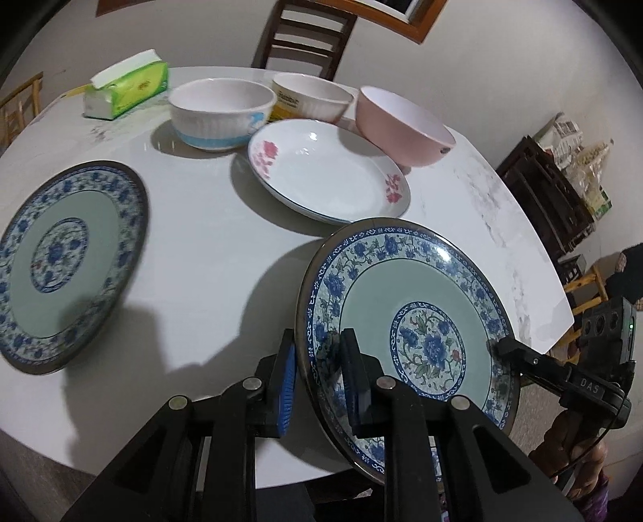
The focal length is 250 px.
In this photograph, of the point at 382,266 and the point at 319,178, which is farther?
the point at 319,178

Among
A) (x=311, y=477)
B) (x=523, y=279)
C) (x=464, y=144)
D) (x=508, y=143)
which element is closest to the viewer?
(x=311, y=477)

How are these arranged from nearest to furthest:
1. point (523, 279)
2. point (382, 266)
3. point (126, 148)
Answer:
point (382, 266) < point (126, 148) < point (523, 279)

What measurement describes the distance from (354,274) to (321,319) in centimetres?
4.3

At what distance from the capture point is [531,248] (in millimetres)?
401

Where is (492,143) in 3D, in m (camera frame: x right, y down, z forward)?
(1.386, -1.051, 1.437)

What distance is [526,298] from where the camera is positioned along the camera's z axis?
0.291m

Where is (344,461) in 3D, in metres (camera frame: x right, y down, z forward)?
(0.015, 0.121, 0.125)

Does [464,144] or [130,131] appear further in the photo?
[464,144]

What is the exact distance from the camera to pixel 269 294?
169 millimetres

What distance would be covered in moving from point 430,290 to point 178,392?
7.51 inches

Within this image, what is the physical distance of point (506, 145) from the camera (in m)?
1.463

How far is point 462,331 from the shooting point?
173 mm

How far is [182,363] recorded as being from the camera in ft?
0.414

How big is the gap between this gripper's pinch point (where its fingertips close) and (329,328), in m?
0.007

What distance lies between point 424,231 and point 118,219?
25.1 centimetres

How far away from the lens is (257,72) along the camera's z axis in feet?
1.355

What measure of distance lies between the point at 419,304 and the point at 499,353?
0.298 ft

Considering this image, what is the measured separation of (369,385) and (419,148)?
272mm

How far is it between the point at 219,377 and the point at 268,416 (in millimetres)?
82

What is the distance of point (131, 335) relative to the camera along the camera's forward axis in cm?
12.1

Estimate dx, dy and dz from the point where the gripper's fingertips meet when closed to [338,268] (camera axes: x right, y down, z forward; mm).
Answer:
(11, -38, 19)

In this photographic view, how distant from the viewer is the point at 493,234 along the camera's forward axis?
0.343 m

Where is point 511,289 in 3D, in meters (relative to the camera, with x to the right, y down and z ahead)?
(0.281, 0.024, 0.284)

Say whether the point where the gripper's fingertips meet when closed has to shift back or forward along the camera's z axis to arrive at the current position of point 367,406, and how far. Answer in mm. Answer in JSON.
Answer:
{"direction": "back", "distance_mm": 61}

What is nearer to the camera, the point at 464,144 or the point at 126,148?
the point at 126,148

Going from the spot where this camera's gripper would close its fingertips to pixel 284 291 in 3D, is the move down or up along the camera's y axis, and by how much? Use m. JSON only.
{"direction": "up", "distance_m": 0.022}
